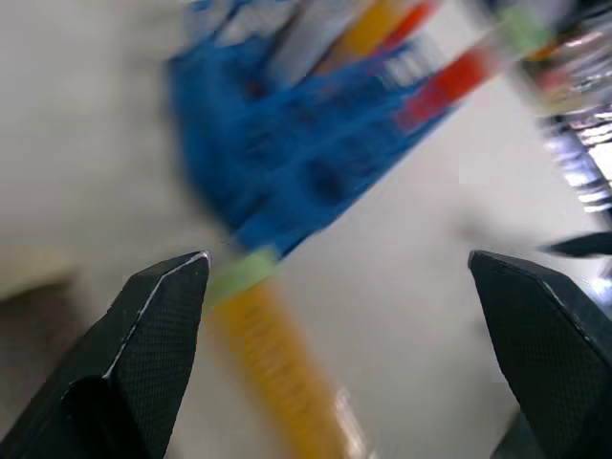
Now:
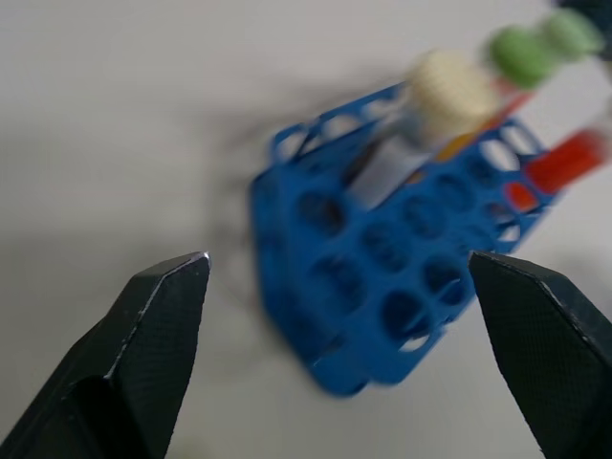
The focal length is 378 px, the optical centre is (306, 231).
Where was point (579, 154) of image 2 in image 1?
[466, 70]
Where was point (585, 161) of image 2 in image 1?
[471, 77]
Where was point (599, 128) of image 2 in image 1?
[483, 47]
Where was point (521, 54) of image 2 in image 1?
out of view
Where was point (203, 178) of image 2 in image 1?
[112, 50]
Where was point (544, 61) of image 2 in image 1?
out of view
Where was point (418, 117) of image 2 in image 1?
out of view
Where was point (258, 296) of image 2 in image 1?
[178, 172]
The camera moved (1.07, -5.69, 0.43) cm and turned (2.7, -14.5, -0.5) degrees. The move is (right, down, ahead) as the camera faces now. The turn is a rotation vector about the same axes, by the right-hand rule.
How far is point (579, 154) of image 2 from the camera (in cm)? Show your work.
In image 1: (466, 70)
Lens distortion: small
With the camera's turn undone = (466, 70) rotated by (-2.7, 14.5, 0.5) degrees = (592, 69)
Disparity in y = 69 - 154 = -85 px
Pixels from centre = 69 - 231 = -162 px
Depth = (focal length * move down - pixels from centre * move ahead) / disparity = (378 * (-5.69) - (-162) * 0.43) / (-85) = (-2150.82 - (-69.66)) / (-85) = -2081.16 / (-85) = 24.5 cm
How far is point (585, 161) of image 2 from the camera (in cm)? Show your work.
In image 1: (471, 77)
Lens distortion: too large to triangulate
Depth: about 24.0 cm
